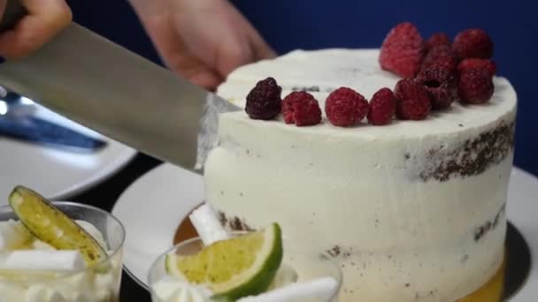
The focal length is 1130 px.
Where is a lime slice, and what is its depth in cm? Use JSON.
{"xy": [54, 225], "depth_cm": 45.0}
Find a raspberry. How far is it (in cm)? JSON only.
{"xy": [403, 50], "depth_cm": 55.6}
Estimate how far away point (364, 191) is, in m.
0.488
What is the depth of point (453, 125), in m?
0.493
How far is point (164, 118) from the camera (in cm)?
52.8
